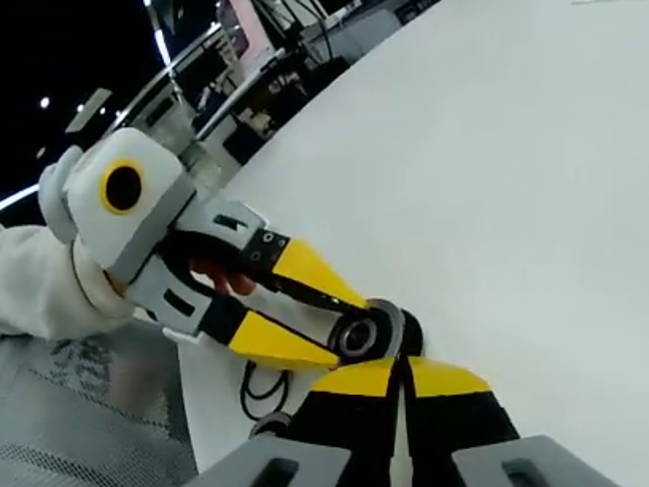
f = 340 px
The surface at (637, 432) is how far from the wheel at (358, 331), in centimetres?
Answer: 11.7 cm
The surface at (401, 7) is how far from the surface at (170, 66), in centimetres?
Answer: 454.1 cm
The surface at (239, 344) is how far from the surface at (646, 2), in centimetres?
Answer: 44.0 cm
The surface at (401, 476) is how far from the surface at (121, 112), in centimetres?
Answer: 626.8 cm
